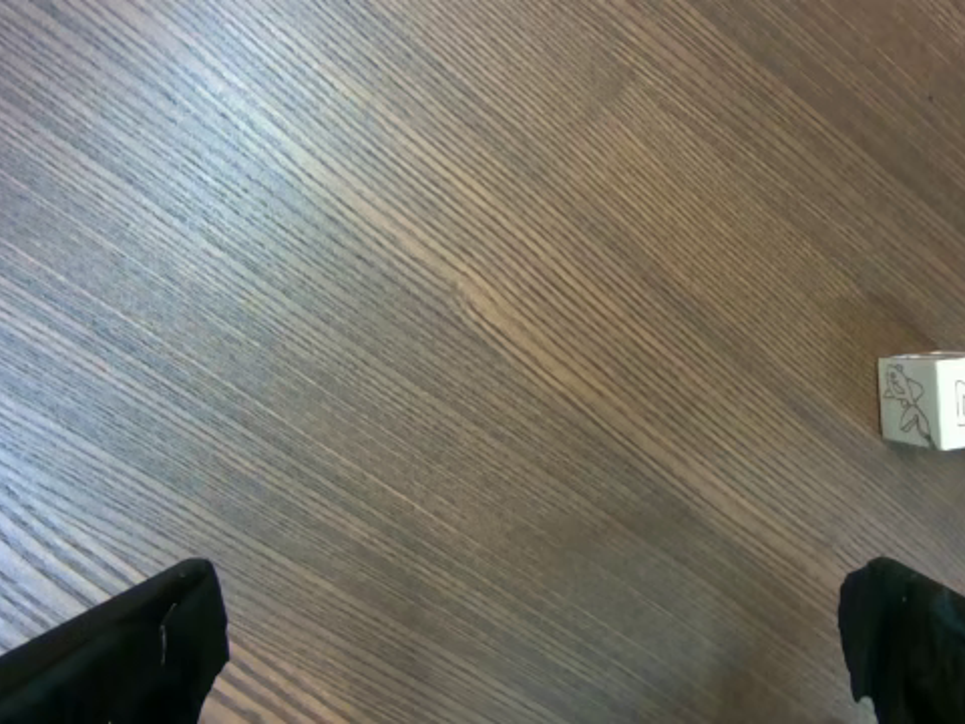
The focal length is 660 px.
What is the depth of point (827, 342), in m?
0.23
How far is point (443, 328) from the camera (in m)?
0.21
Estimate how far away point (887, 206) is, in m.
0.24
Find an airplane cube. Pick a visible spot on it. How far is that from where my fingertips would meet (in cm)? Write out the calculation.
Where the fingertips would meet: at (539, 594), depth ≈ 9.5 cm
Airplane cube: at (941, 389), depth ≈ 21.1 cm
Ahead = object depth − fingertip depth = 21.1 − 9.5 = 11.6 cm
Right of the fingertips ≈ 13.0 cm
Down from the fingertips ≈ -2.5 cm
Distance = √(ahead² + right² + down²) = √(11.6² + 13.0² + (-2.5)²) = 17.6 cm
